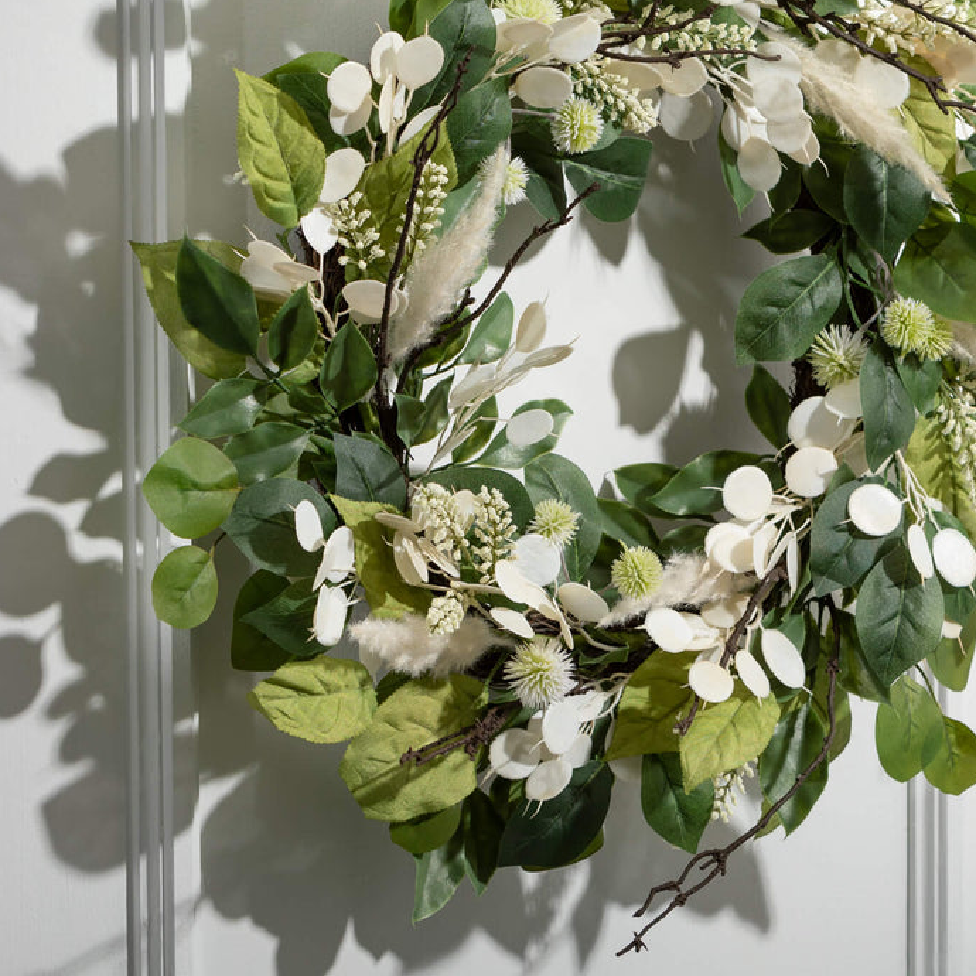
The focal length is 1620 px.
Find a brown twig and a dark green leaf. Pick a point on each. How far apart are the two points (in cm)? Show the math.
Brown twig: at (726, 850), depth ≈ 78.9 cm
Dark green leaf: at (788, 310), depth ≈ 80.0 cm
Offset in the image plane ≈ 26.6 cm
Depth offset = 80.0 − 78.9 = 1.1 cm
Straight-line distance = √(offset in the image plane² + depth offset²) = √(26.6² + 1.1²) = 26.6 cm
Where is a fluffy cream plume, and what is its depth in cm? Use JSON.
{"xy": [450, 260], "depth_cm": 74.6}
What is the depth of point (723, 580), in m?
0.81
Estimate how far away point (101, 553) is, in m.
0.84
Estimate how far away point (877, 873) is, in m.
0.94
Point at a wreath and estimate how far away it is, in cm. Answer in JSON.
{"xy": [831, 341], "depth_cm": 80.7}
